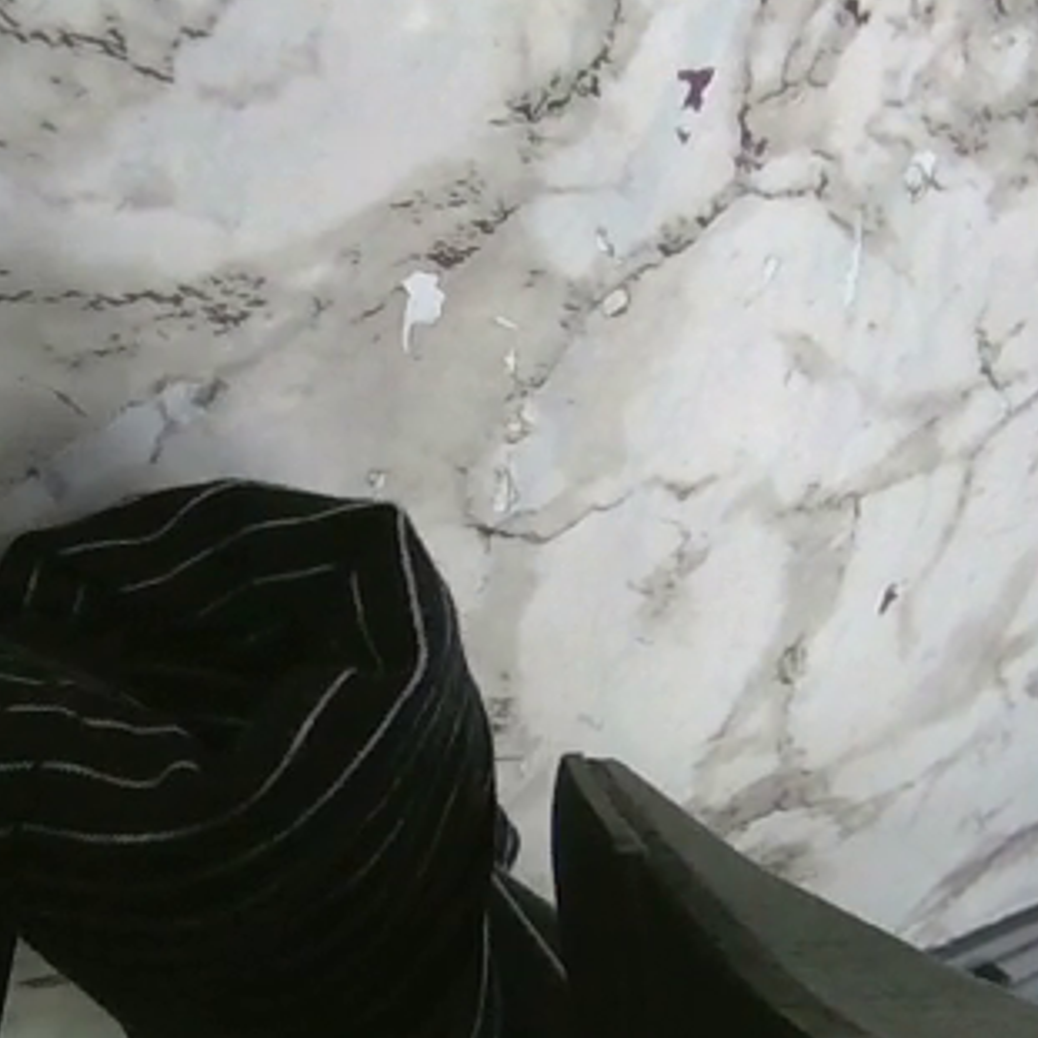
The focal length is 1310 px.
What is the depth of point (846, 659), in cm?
28.6
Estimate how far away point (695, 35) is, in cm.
15.9
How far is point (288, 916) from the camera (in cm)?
11.1
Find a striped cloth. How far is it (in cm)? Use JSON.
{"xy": [338, 846], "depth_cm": 11.1}
